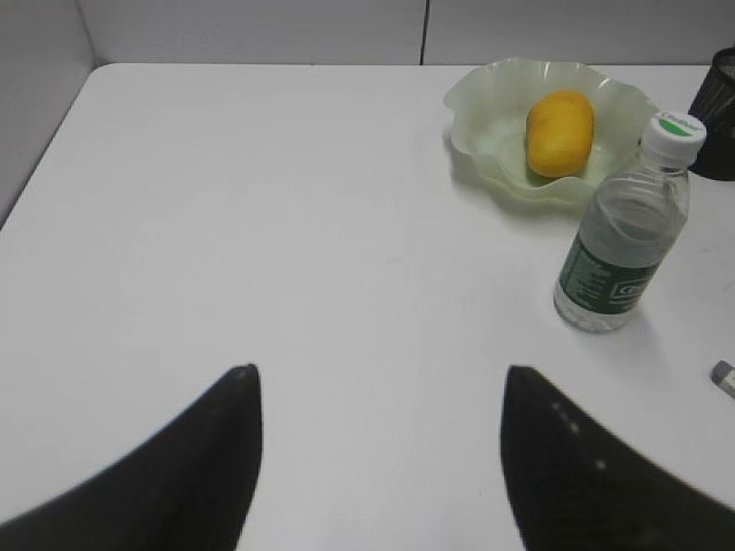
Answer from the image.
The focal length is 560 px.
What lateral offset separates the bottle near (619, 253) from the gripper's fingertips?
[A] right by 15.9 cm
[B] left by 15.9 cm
A
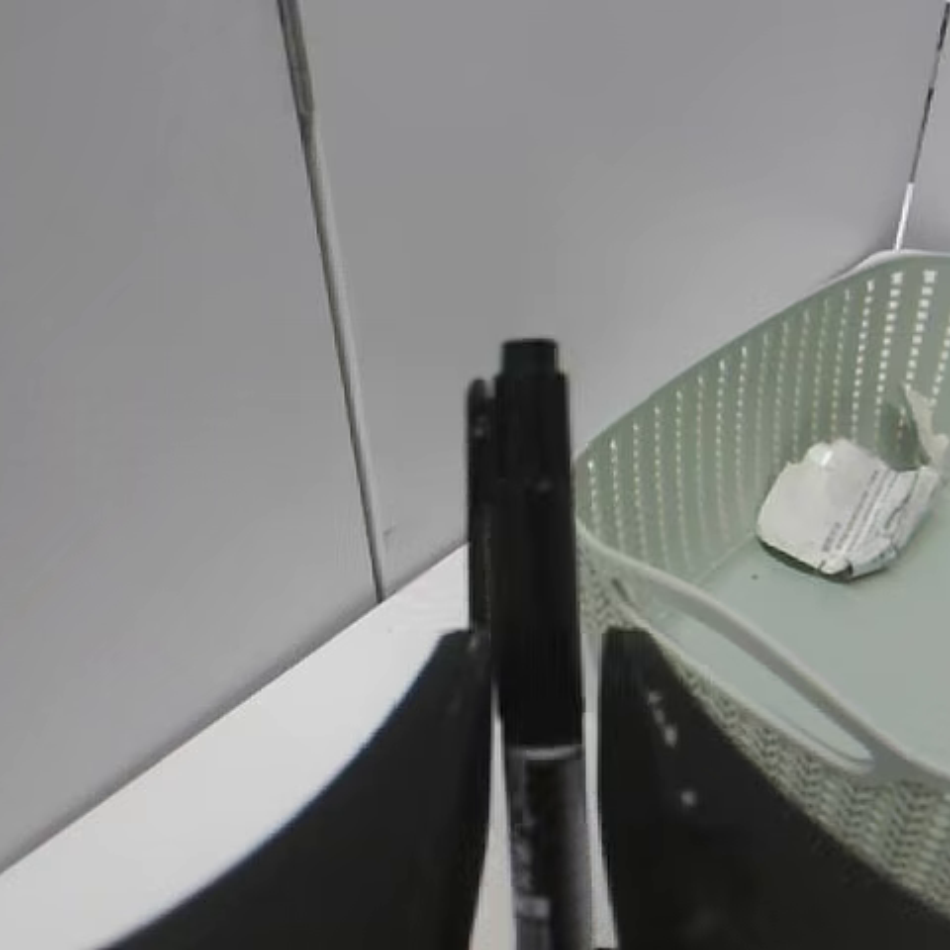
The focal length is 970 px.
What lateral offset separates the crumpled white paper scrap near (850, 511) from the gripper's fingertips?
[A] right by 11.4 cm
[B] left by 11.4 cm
A
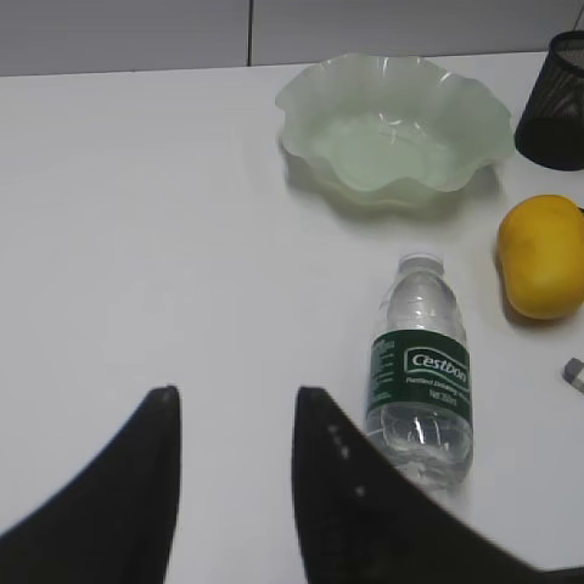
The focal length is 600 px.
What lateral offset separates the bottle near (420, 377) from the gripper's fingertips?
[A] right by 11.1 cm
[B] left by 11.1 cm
A
